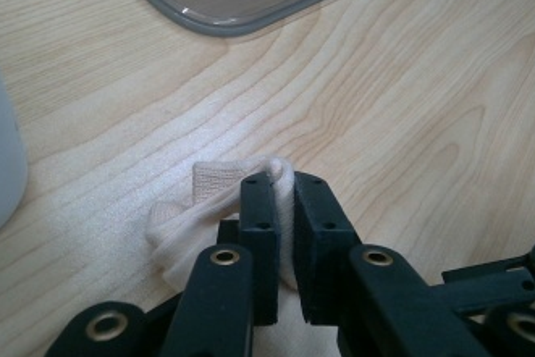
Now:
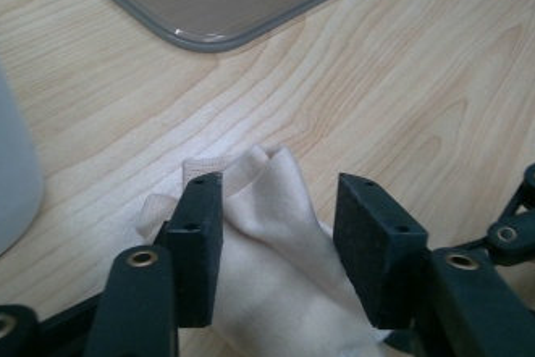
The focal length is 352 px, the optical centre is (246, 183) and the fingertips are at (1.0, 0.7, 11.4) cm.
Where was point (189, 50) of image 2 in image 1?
[197, 33]
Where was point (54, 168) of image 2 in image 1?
[41, 154]
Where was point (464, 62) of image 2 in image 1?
[481, 66]
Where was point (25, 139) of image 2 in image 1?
[9, 119]
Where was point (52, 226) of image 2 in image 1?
[36, 220]
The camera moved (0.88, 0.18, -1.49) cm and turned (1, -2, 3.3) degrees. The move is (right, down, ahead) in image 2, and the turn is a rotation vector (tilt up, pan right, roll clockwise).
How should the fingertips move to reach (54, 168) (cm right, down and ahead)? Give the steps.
In image 1: (41, 154)
Lens distortion: small
Without the rotation = (41, 154) rotated by (-1, 2, -3.3) degrees = (56, 172)
Parallax in y = 172 - 168 = 4 px, too small to triangulate
Depth ≈ 14.4 cm
Right of the camera = (x - centre x) * depth / focal length = (54 - 246) * 14.4 / 352 = -7.9 cm
Down from the camera = (y - centre y) * depth / focal length = (168 - 183) * 14.4 / 352 = -0.6 cm
Offset = (right, down, depth) - fingertips = (-7.9, -0.6, 14.4) - (1.0, 0.7, 11.4) = (-8.9, -1.3, 3.0) cm
Is that point where the fingertips would close? no
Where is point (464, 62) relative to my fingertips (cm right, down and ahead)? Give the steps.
In image 1: (481, 66)
Lens distortion: small
Without the rotation = (481, 66) rotated by (-1, 2, -3.3) degrees = (491, 56)
Parallax in x = 491 - 464 = 27 px
Pixels from centre = 491 - 246 = 245 px
Depth = (focal length * move right - pixels from centre * move ahead) / parallax = (352 * 0.88 - 245 * (-1.49)) / 27 = (309.76 - (-365.05)) / 27 = 674.81 / 27 = 25.0 cm
Right of the camera ≈ 15.7 cm
Down from the camera ≈ -8.7 cm
Offset = (right, down, depth) - fingertips = (15.7, -8.7, 25.0) - (1.0, 0.7, 11.4) = (14.7, -9.4, 13.6) cm
Is that point where the fingertips would close? no
